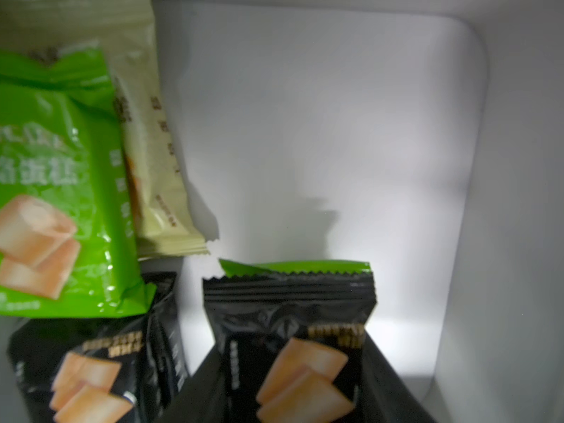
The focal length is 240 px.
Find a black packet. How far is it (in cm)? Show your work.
Position in the image: (287, 322)
Edge pixels: (217, 349), (362, 347)
Size in pixels = sqrt((362 - 217)**2 + (349 - 347)**2) = 145 px
Real size ~ 4.0 cm
Distance = focal length * real size / size in pixels = 240 * 4.0 / 145 = 6.6 cm
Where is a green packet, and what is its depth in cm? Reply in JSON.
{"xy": [37, 190], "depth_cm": 6.6}
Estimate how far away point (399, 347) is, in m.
0.122
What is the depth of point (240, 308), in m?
0.065
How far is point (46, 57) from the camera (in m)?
0.072
